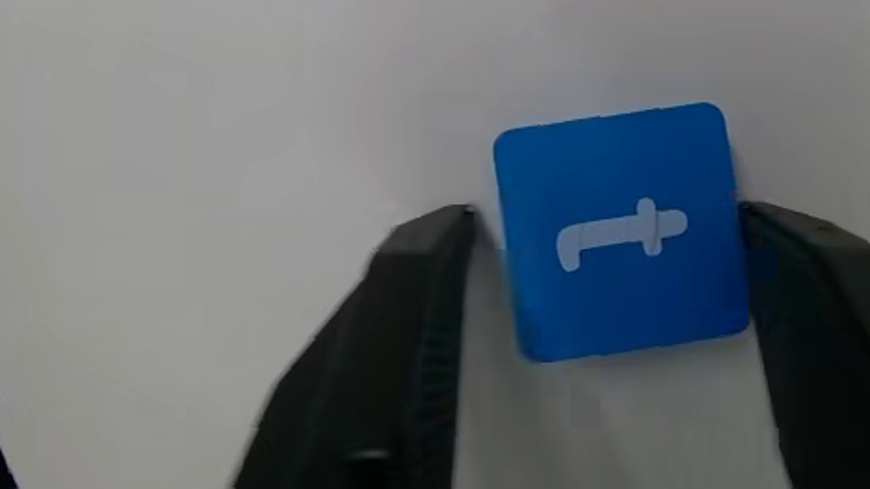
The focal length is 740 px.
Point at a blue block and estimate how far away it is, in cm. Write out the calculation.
Pixel: (618, 205)
Endpoints: (607, 117), (639, 348)
Size in the image = √((639 − 607)² + (348 − 117)²) = 233 px
True size ≈ 3.1 cm
Distance = focal length × true size / size in the image = 740 × 3.1 / 233 = 9.8 cm
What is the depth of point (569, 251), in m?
0.10
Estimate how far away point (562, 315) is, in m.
0.10
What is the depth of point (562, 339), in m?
0.10
